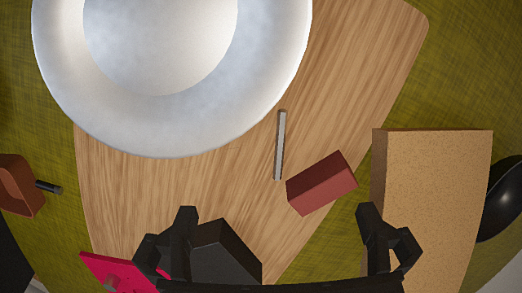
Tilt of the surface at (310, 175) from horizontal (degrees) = 90
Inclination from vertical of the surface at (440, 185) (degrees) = 68
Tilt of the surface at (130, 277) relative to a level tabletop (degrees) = 0
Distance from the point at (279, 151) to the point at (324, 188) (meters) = 0.046
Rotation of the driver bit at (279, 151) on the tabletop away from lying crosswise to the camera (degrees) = 88
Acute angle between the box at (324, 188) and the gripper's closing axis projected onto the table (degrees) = 37
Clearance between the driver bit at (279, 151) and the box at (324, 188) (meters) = 0.006
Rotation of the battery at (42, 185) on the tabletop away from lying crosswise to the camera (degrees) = 10
